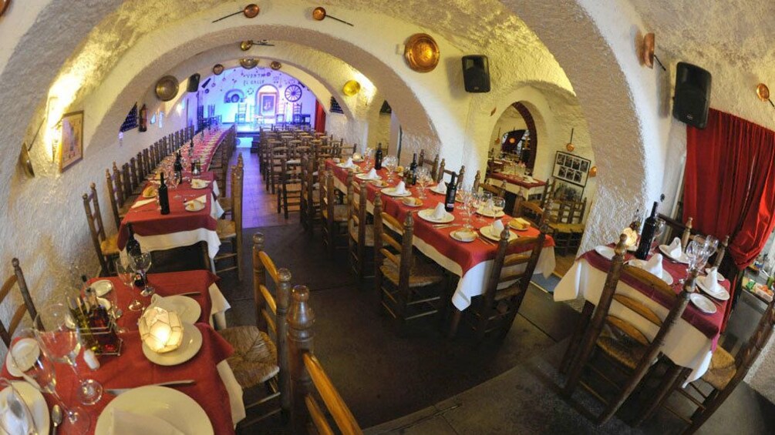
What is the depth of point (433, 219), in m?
3.613
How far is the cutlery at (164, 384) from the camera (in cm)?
146.6
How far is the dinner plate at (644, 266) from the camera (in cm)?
273.2
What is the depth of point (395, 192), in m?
4.371
